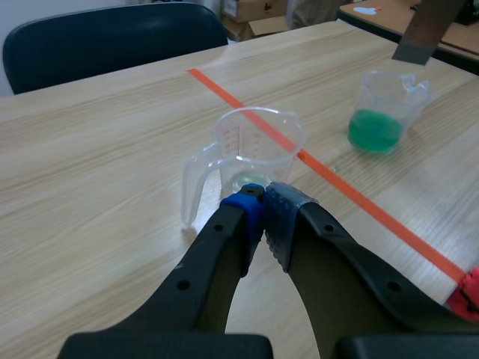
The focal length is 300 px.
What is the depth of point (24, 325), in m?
0.24
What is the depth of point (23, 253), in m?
0.28
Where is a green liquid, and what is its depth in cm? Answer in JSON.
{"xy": [375, 131], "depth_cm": 40.8}
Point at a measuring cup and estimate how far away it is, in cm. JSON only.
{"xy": [253, 166], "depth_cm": 28.0}
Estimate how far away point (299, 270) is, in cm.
9.0
